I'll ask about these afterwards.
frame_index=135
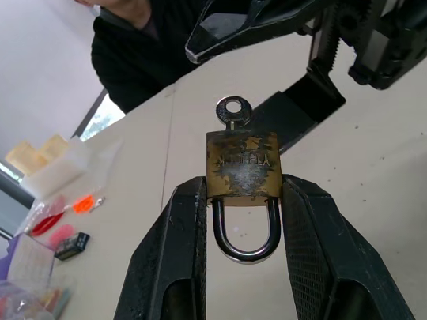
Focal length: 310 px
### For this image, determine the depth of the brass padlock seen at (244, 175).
~3.9 inches

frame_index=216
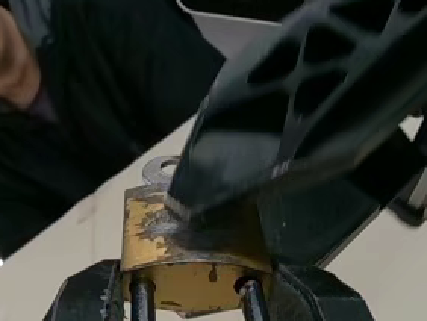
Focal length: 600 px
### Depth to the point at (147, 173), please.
~4.3 inches

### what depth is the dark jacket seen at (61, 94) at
~34.1 inches

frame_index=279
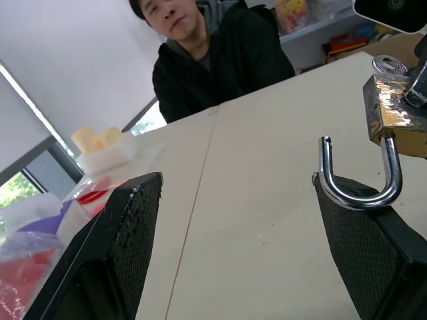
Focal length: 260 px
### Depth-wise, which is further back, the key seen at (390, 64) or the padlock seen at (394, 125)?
The key

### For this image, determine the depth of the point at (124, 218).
~2.6 inches

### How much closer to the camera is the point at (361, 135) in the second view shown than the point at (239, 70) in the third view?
29.3 inches

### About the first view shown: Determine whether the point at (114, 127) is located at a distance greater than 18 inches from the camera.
Yes

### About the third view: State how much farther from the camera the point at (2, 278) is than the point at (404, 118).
~8.5 inches

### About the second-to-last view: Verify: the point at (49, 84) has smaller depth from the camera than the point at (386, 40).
No

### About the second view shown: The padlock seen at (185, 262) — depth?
~3.5 inches

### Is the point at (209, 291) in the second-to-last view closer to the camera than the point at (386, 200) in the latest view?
No

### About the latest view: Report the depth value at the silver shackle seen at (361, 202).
~2.7 inches

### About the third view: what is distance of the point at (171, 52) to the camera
~34.2 inches

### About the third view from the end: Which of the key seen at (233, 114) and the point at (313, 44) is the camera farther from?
The point at (313, 44)

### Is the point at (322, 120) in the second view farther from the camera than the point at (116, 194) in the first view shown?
No

